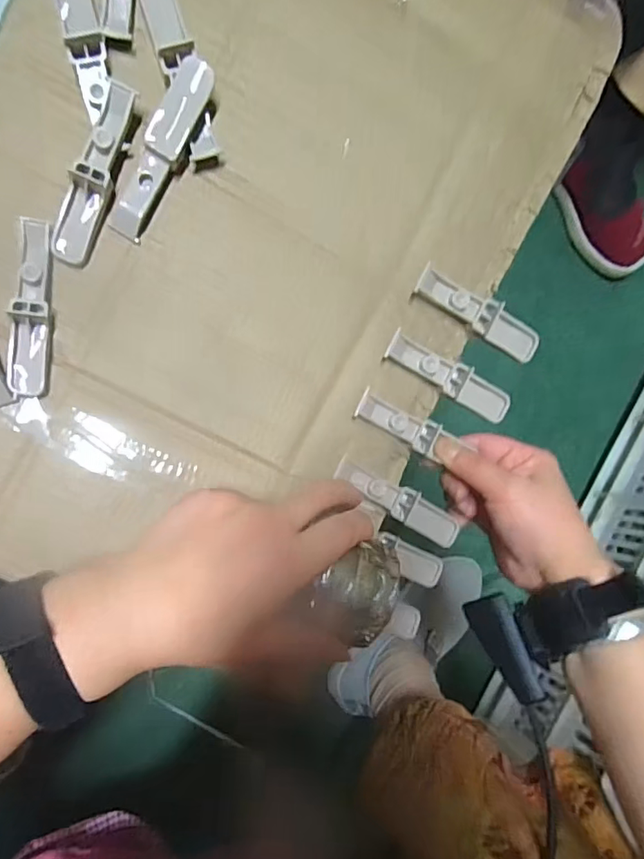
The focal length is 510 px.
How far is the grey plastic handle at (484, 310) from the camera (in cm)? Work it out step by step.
Edge pixels: (421, 273), (537, 351)
Real size ≈ 9.0 cm
Apparent size = √((537 − 421)² + (351 − 273)²) = 140 px
Distance from the camera = focal length × real size ÷ apparent size = 510 × 9.0 ÷ 140 = 32.8 cm
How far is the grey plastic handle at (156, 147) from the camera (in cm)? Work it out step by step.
Edge pixels: (207, 64), (116, 232)
Real size ≈ 11.1 cm
Apparent size = √((207 − 116)² + (232 − 64)²) = 191 px
Distance from the camera = focal length × real size ÷ apparent size = 510 × 11.1 ÷ 191 = 29.6 cm
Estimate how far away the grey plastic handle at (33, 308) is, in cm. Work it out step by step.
Edge pixels: (35, 219), (27, 398)
Real size ≈ 10.5 cm
Apparent size = √((35 − 27)² + (398 − 219)²) = 179 px
Distance from the camera = focal length × real size ÷ apparent size = 510 × 10.5 ÷ 179 = 29.9 cm
